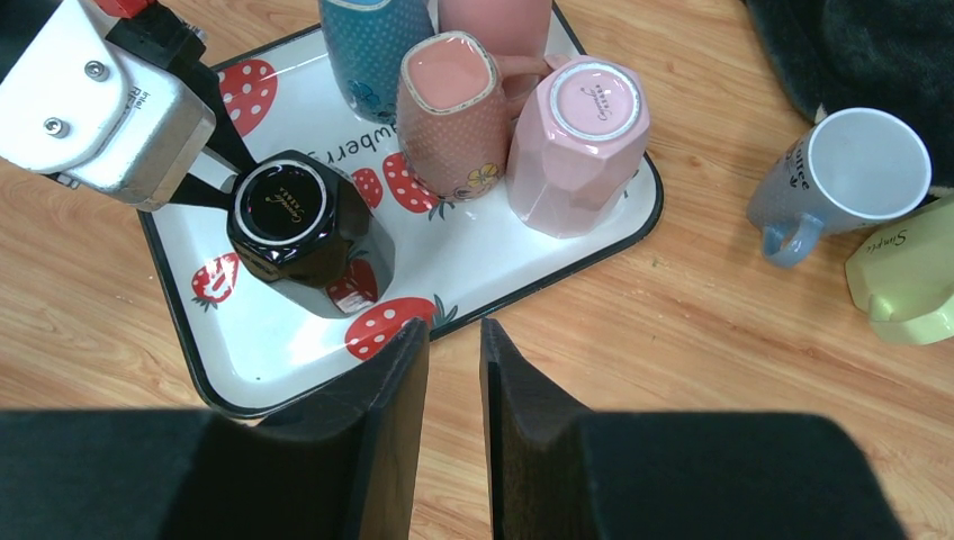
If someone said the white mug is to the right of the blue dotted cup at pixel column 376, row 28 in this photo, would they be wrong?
No
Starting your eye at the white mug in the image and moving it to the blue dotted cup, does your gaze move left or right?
Left
